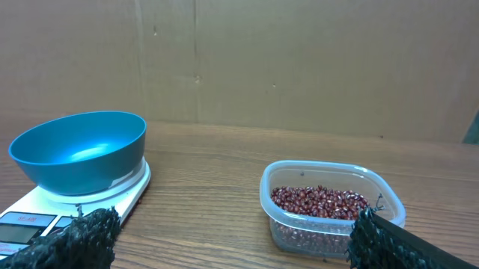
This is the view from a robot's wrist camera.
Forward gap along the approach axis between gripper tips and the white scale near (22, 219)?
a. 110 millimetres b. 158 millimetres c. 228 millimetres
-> b
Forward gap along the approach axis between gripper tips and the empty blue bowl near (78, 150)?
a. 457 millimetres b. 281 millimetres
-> b
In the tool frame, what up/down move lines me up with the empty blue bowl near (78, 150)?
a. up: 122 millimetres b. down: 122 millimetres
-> b
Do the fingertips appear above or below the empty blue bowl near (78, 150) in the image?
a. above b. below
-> b
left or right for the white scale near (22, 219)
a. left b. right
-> a
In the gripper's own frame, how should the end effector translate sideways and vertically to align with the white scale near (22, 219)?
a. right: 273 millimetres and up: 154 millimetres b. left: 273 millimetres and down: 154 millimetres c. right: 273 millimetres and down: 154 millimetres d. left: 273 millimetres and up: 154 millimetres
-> b
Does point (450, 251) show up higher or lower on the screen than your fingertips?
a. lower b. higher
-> a
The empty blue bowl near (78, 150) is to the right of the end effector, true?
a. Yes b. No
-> b
